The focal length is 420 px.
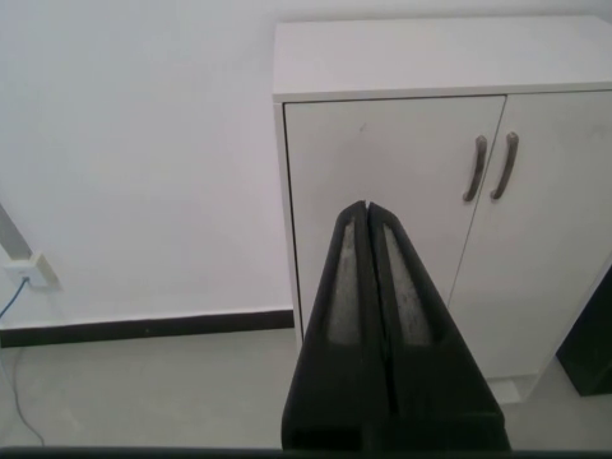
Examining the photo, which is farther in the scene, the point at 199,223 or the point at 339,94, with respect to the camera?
the point at 199,223

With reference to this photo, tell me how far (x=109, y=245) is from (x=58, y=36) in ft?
1.64

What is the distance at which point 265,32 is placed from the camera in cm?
77.2

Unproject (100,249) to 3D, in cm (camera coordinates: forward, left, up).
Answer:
(109.4, 51.8, -5.0)

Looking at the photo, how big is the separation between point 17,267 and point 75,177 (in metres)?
0.31

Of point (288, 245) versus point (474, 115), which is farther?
point (288, 245)

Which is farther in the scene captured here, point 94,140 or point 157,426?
point 157,426

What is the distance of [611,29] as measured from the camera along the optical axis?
0.69 meters

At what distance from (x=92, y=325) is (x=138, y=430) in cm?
34.0

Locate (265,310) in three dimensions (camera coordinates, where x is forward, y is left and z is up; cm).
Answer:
(127.9, 11.9, -24.5)

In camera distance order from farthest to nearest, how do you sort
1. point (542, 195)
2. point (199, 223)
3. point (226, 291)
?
point (226, 291) > point (199, 223) > point (542, 195)

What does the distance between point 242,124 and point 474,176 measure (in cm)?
49.5

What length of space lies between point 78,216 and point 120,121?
0.945ft

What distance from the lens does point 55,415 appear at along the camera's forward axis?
117.7 cm

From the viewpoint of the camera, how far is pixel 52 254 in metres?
1.10

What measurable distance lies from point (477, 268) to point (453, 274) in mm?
44

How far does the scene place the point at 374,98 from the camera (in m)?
0.52

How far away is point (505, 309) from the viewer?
82.0 cm

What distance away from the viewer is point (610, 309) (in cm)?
95.2

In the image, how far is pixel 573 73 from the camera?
20.95 inches

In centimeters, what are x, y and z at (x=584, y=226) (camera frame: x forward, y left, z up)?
(67.8, -47.2, 0.6)

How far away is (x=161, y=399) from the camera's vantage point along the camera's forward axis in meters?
1.19

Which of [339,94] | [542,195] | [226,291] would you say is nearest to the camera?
[339,94]
